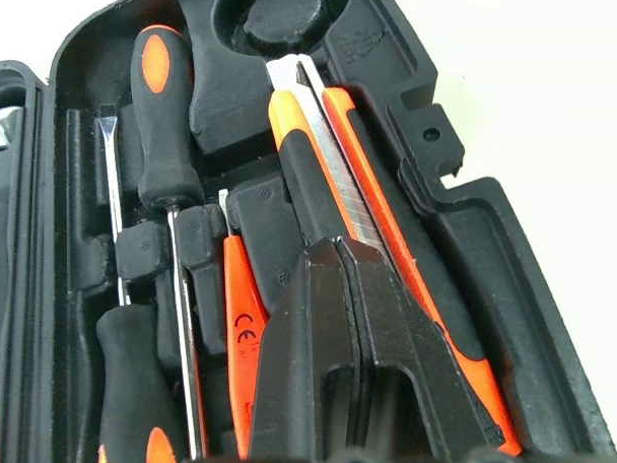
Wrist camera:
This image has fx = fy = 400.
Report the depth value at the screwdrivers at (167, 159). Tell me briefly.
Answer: Maybe 0.141 m.
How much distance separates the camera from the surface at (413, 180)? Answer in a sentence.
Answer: It's about 0.117 m away.
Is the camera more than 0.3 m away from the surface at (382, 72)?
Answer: no
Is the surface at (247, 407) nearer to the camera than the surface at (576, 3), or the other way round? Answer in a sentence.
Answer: Pretty sure it's the surface at (247, 407).
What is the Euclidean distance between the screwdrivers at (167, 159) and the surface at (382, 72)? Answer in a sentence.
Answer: I'd say 0.079 m.
